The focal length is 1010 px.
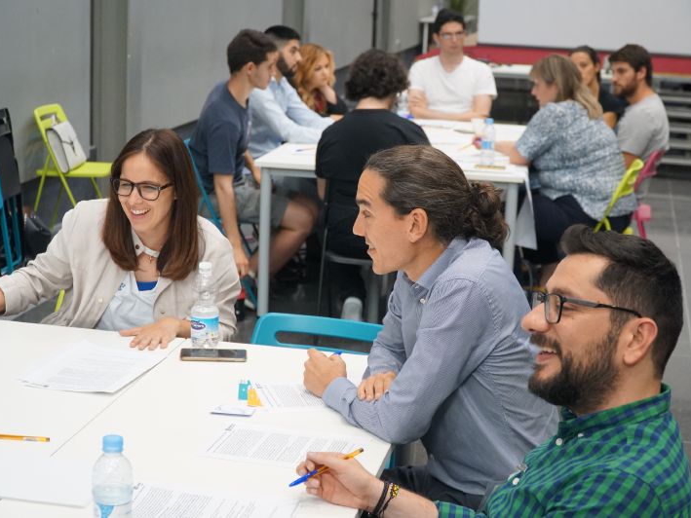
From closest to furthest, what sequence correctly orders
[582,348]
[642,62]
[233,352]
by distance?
1. [582,348]
2. [233,352]
3. [642,62]

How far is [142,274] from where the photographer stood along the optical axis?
3.20 metres

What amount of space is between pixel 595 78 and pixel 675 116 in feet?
13.1

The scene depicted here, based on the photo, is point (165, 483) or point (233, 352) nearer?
point (165, 483)

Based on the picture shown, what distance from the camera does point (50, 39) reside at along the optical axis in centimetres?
591

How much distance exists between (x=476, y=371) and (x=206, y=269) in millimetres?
974

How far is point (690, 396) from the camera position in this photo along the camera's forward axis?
15.7 feet

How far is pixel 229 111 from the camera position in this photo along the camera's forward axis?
5.56 m

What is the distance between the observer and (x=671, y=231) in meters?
8.28

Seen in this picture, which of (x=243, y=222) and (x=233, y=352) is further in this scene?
(x=243, y=222)

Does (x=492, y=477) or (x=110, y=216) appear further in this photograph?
(x=110, y=216)

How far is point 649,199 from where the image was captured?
954 centimetres

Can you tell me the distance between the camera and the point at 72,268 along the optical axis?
3179mm

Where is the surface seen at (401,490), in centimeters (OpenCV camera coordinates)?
(12, 49, 212)

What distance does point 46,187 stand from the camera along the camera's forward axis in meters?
6.27

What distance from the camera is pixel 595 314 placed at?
181 cm

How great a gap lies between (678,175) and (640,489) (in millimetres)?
9780

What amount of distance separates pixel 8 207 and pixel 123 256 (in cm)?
238

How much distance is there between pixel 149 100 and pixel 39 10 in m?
1.37

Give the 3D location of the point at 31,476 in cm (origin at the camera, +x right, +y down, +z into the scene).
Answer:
(-65, 45, 209)

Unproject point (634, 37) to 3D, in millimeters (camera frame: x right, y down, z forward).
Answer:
(3421, -2620, 11894)

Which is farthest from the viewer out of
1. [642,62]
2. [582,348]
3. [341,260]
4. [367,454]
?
[642,62]

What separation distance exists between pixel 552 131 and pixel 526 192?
43 cm
